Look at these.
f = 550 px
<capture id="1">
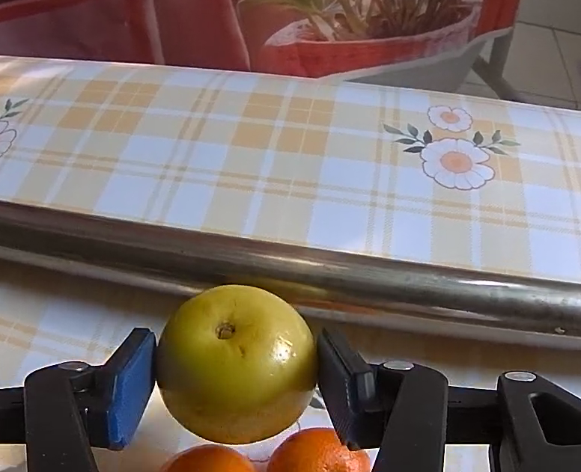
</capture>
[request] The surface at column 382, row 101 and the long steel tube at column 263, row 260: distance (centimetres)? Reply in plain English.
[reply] Close to 15.0 centimeters.
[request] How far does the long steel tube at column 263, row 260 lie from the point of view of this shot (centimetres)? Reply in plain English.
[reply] About 21.1 centimeters.
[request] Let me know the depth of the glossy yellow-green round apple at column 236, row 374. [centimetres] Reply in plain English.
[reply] I'd say 12.7 centimeters.
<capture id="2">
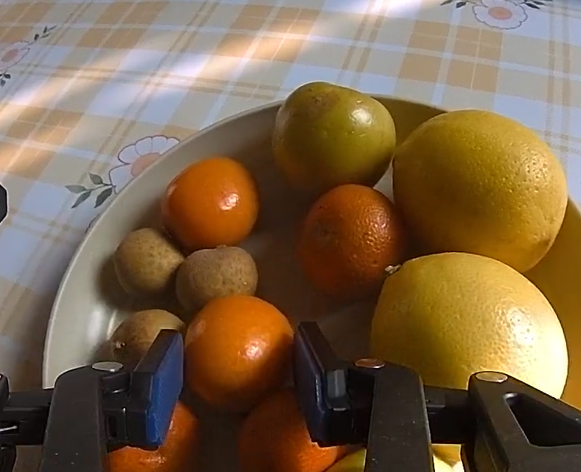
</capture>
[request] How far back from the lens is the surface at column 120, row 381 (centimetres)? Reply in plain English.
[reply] 10.2 centimeters or so.
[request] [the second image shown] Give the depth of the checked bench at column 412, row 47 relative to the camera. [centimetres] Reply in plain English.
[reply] Depth: 27.7 centimeters.
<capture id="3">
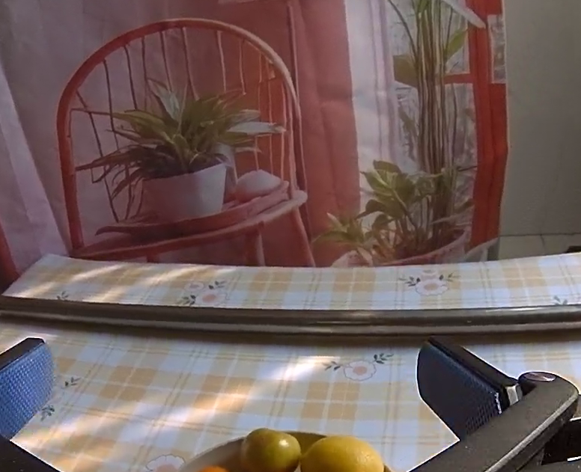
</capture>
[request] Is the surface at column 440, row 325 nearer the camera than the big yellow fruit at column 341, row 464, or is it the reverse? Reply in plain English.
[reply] Should be the big yellow fruit at column 341, row 464.
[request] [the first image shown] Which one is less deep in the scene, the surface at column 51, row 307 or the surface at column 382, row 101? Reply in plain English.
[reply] the surface at column 51, row 307
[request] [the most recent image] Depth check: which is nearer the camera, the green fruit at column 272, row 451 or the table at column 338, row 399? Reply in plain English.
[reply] The green fruit is nearer the lens.
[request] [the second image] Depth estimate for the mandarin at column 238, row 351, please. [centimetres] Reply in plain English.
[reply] I'd say 13.7 centimeters.
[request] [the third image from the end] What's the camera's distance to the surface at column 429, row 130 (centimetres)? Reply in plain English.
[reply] 29.9 centimeters or so.
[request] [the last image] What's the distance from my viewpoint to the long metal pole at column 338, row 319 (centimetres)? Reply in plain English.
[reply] 57.7 centimeters or so.
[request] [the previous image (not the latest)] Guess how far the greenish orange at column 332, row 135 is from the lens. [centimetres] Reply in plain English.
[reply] 19.4 centimeters from the camera.
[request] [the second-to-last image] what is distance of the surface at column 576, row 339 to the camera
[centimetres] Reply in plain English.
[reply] Roughly 16.6 centimeters from the viewpoint.
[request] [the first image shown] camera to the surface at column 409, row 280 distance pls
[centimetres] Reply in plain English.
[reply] Close to 20.6 centimeters.
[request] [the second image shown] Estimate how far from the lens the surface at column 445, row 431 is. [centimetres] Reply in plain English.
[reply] Depth: 9.4 centimeters.
